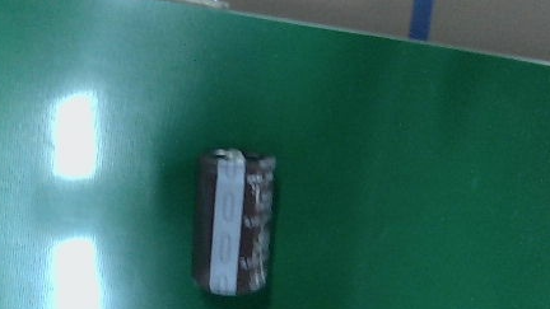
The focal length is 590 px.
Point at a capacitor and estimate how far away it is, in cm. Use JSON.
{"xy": [236, 179], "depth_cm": 23.1}
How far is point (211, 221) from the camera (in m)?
0.235
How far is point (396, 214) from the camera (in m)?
0.244
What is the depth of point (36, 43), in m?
0.236
